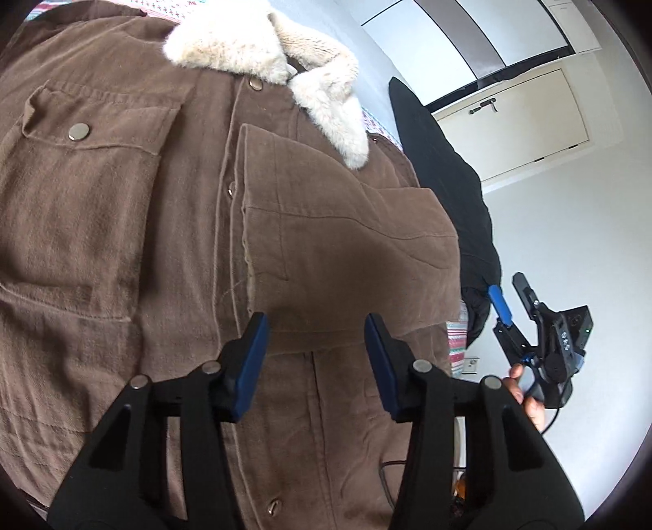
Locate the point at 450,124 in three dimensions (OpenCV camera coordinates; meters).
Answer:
(1.337, -1.322, 2.001)

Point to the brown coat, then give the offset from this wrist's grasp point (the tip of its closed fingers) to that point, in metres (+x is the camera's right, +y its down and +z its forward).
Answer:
[101,245], offset (-0.101, -0.040, -0.045)

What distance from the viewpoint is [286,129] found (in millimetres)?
199

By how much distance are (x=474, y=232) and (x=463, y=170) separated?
0.239 meters

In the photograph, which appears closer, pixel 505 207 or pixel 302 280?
pixel 302 280

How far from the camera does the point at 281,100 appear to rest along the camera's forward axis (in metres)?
0.198

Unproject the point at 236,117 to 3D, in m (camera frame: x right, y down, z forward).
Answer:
(-0.061, -0.105, 0.161)

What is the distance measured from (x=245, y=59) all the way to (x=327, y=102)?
0.315 ft

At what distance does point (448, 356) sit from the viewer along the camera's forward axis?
26.4 cm

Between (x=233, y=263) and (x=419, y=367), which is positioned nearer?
(x=419, y=367)

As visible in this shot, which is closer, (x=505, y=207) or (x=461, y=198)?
(x=461, y=198)

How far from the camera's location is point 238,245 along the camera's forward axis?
14.3 centimetres

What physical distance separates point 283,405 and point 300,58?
1.119 feet

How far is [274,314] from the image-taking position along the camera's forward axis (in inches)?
5.37

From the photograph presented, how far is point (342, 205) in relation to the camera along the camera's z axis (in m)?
0.180

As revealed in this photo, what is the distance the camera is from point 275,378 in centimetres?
13.7

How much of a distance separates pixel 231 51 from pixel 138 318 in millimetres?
202

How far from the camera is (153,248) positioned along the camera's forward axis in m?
0.110
